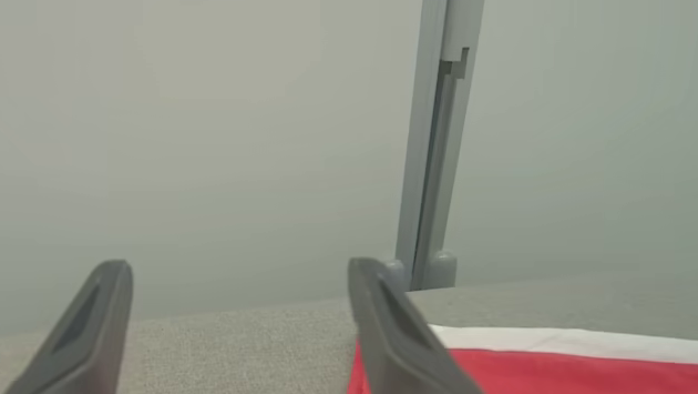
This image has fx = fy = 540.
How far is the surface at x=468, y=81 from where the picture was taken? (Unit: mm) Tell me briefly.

691 mm.

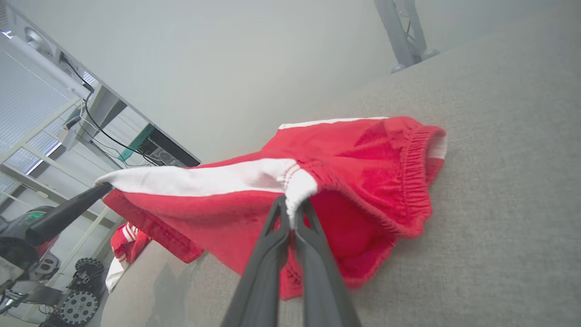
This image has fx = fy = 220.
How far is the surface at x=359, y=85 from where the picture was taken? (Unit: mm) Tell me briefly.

643 mm.

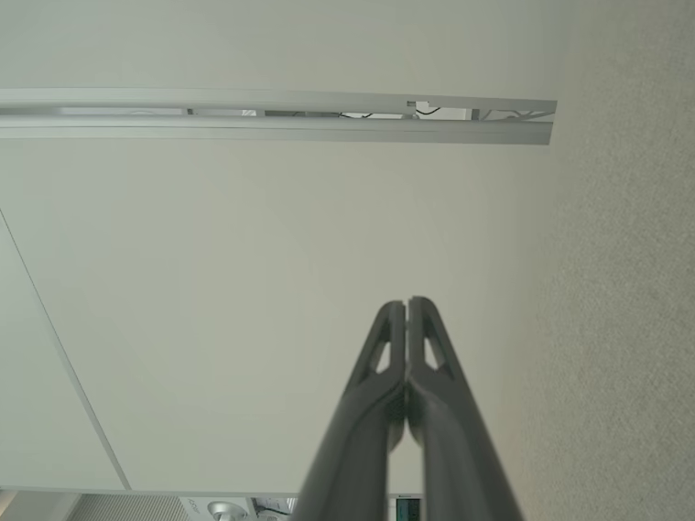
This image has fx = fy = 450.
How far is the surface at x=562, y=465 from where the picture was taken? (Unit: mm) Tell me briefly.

316 mm.

